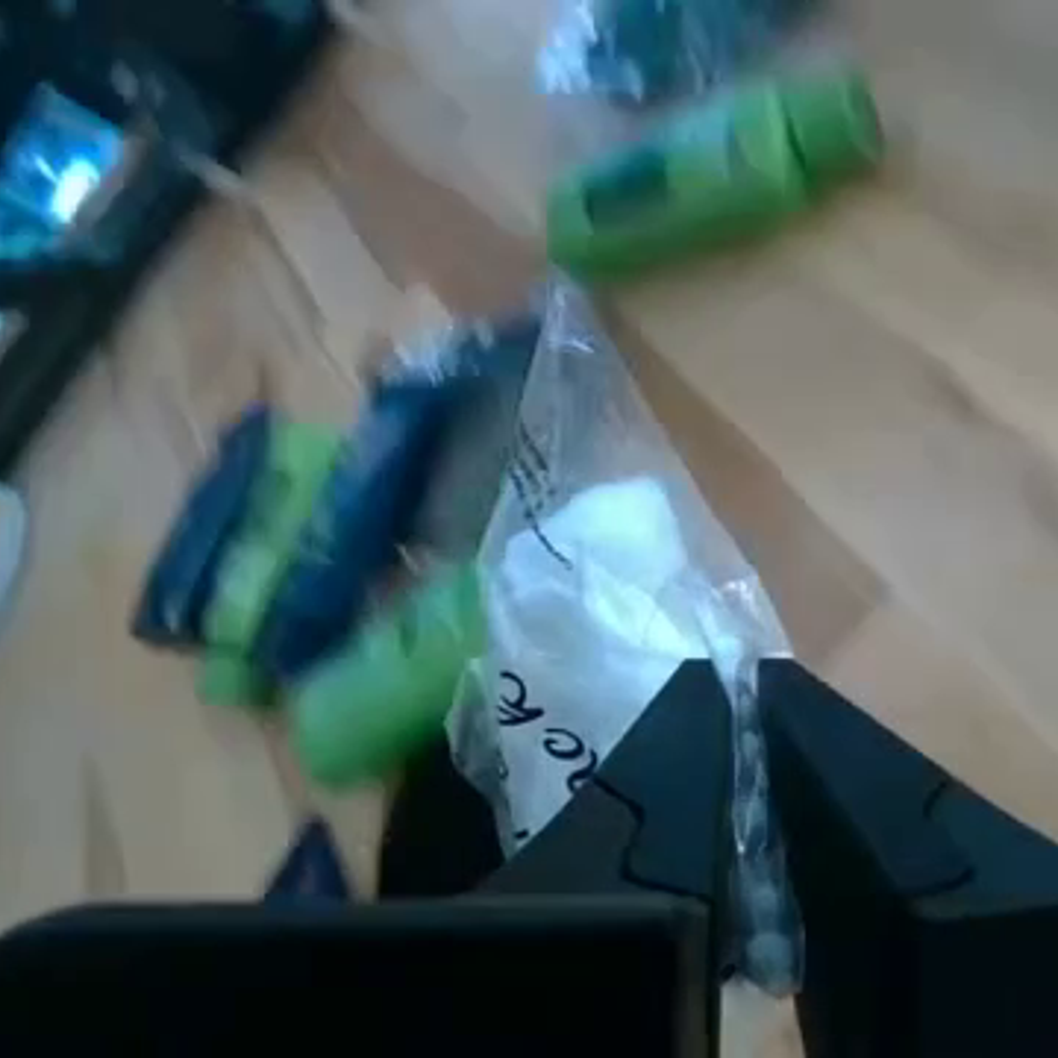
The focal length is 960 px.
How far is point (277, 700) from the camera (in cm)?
32.1
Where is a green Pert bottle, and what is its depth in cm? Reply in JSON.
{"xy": [742, 163], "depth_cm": 24.7}
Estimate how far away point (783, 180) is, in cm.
24.5
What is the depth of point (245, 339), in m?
0.42
